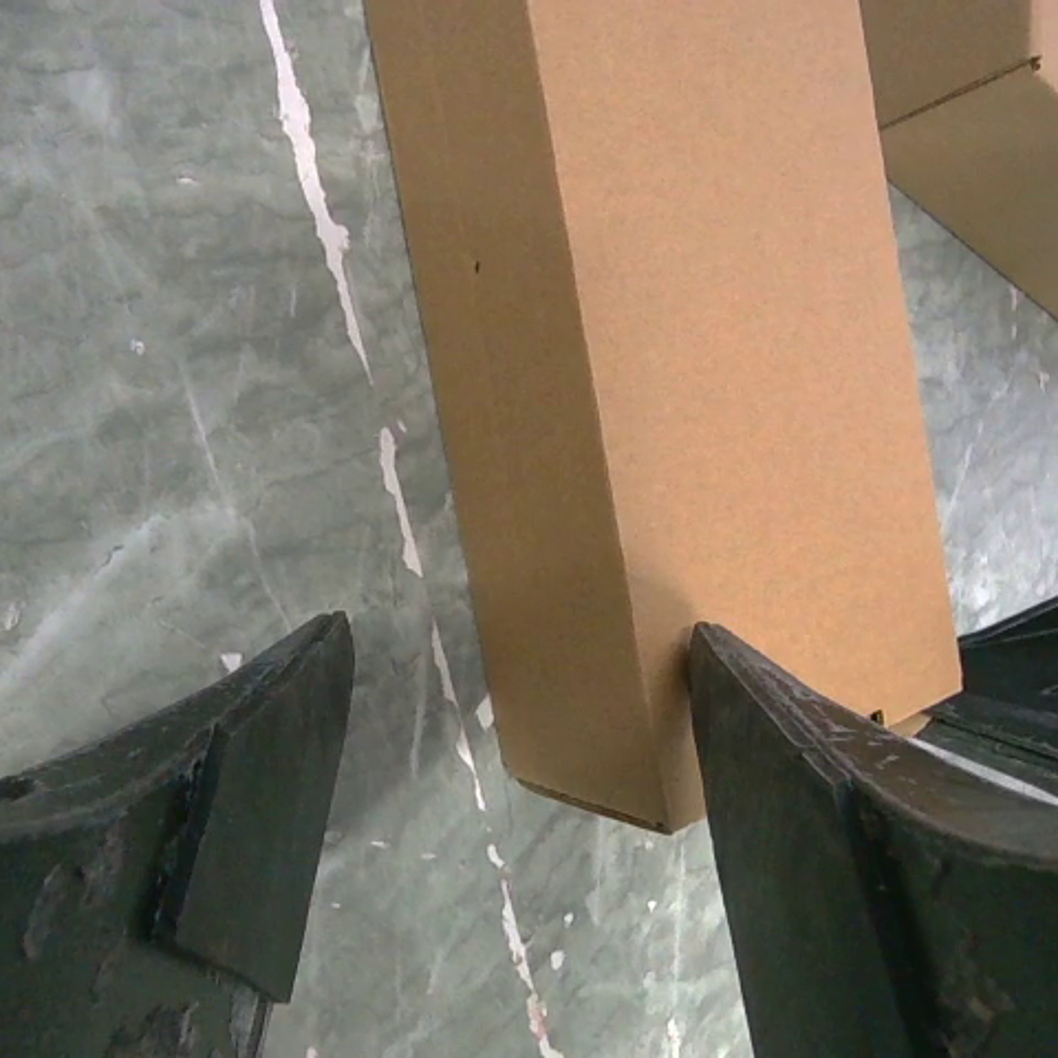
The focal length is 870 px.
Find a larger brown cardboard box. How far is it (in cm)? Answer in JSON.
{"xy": [644, 188], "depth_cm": 15.0}
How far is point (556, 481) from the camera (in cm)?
15.5
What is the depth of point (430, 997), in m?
0.173
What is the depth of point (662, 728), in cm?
14.7
